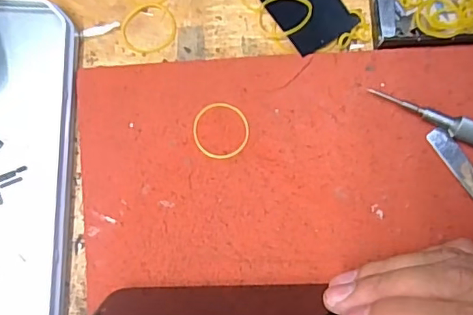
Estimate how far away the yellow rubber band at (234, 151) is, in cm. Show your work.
Opposite edges: (221, 102), (221, 160)
True size ≈ 3.0 cm
Size in pixels = 160 - 102 = 58 px
Focal length ≈ 510 px
Depth = focal length · true size / size in pixels = 510 · 3.0 / 58 = 26.4 cm
